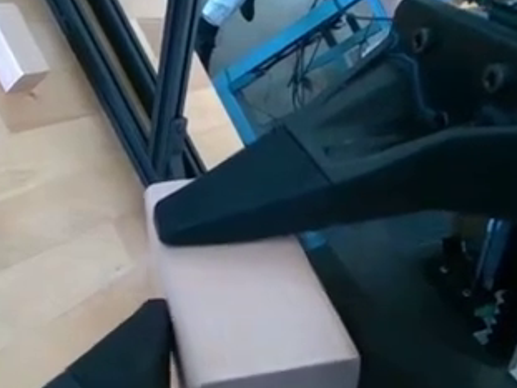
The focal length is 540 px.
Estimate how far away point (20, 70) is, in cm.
41.6
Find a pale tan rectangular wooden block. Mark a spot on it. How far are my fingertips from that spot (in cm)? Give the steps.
Where the fingertips would meet: pixel (253, 332), depth ≈ 10.9 cm
Pale tan rectangular wooden block: pixel (265, 355), depth ≈ 9.2 cm
Forward = object depth − fingertip depth = 9.2 − 10.9 = -1.7 cm
Right of the fingertips ≈ 0.0 cm
Down from the fingertips ≈ 0.1 cm
Straight-line distance = √(forward² + right² + down²) = √((-1.7)² + 0.0² + 0.1²) = 1.7 cm
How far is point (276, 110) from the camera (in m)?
1.98
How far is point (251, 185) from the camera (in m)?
0.11
